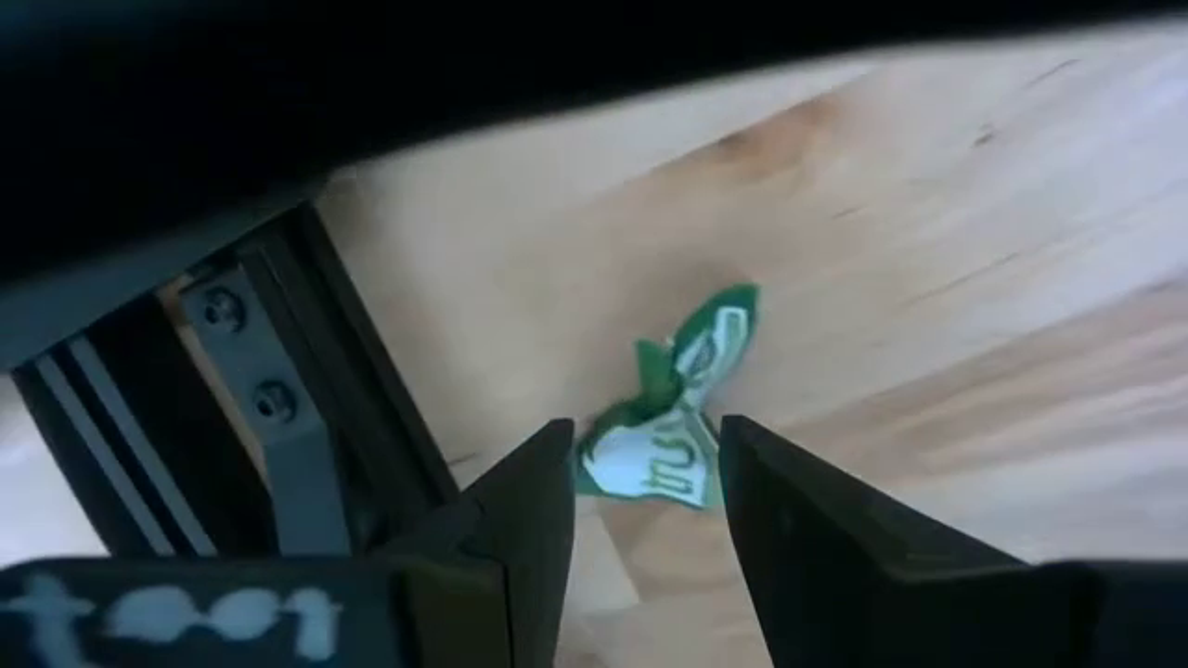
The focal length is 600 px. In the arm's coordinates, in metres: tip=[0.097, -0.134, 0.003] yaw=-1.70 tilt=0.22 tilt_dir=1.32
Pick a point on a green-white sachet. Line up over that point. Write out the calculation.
Green-white sachet: at (650, 442)
Going straight down, the gripper lands at: (661, 420)
Error right in the image: about -0.002 m
Error up in the image: about -0.005 m
Image right, in the arm's axes = (cos(yaw), sin(yaw)) = (cos(-1.70), sin(-1.70)) = (-0.129, -0.992)
Image up, in the arm's axes = (-sin(yaw), cos(yaw)) = (0.992, -0.129)
Move = error right * image right + error up * image up = -0.002 * (-0.129, -0.992) + (-0.005) * (0.992, -0.129) = (-0.005, 0.003) m
New position = tip + move = (0.097, -0.134) + (-0.005, 0.003) = (0.092, -0.131) m
Length of the move = sqrt((-0.005)^2 + 0.003^2) = 0.006 m
Lined up to begin with (within 0.02 m)? 0.006 < 0.02, so yes
